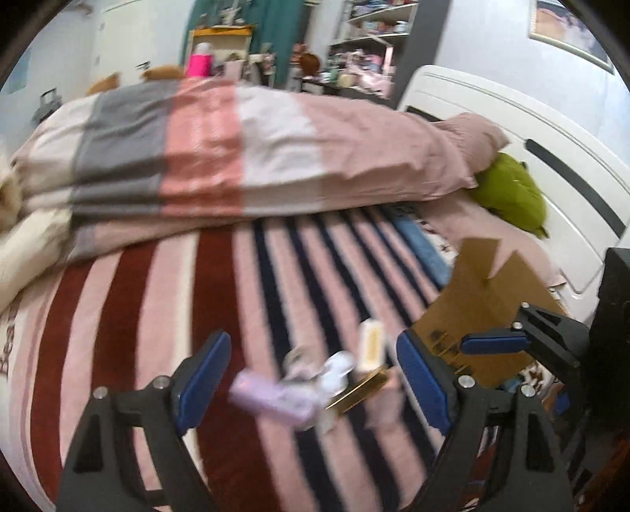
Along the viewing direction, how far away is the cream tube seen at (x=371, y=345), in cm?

It's about 32.0 cm away.

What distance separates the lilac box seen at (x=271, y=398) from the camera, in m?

Maybe 0.218 m.

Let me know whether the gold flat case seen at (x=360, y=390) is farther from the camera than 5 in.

Yes.

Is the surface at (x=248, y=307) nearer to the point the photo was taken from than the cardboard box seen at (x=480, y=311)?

No.

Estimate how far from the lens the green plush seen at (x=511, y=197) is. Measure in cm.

It's roughly 55.7 cm from the lens.

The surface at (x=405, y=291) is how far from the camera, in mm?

The camera is 432 mm from the surface at (x=405, y=291).

